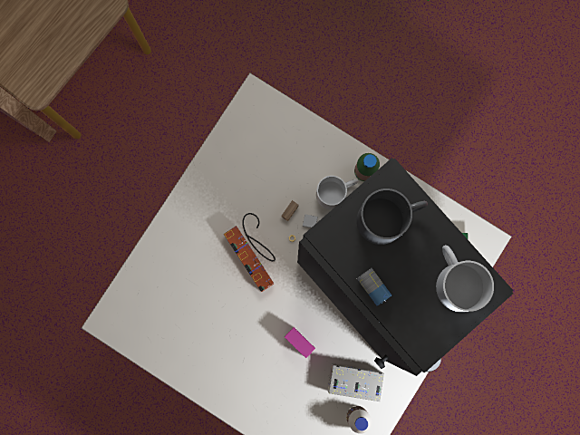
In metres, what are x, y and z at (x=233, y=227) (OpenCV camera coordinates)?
(-0.141, 0.026, 2.162)

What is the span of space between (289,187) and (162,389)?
3.362 ft

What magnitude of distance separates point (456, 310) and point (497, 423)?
1484mm

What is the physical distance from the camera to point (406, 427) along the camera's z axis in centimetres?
287.4

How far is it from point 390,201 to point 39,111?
178.7 centimetres

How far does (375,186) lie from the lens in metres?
1.593

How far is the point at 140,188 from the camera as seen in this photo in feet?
9.731

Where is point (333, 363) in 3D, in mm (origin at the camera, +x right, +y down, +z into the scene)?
(109, 363, 2162)

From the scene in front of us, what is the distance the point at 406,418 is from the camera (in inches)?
113.26

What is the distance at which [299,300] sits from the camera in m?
2.184

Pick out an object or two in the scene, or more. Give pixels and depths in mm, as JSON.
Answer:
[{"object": "bottle", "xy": [359, 420], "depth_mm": 2005}]

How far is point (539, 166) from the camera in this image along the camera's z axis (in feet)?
9.744

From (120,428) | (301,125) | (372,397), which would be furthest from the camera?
(120,428)

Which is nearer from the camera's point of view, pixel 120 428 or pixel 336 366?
pixel 336 366

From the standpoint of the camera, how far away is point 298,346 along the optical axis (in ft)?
6.885

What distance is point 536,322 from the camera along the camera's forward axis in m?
2.911

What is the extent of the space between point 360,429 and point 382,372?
0.161m

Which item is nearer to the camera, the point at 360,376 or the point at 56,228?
the point at 360,376
